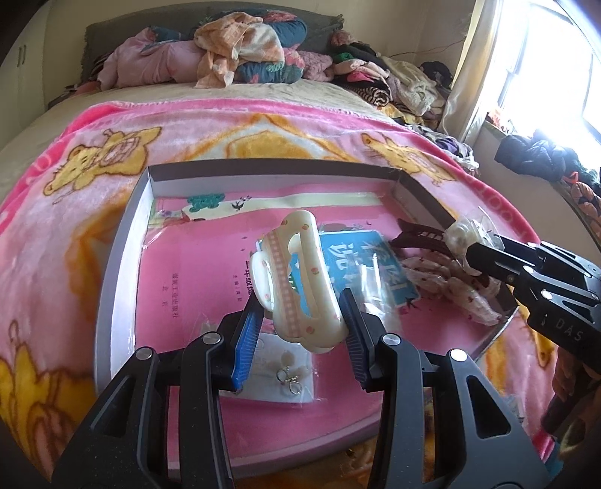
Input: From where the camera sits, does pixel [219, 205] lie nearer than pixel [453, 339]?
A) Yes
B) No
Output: B) No
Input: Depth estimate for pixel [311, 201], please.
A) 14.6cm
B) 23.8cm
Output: B) 23.8cm
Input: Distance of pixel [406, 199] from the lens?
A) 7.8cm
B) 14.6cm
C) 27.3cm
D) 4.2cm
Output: C) 27.3cm
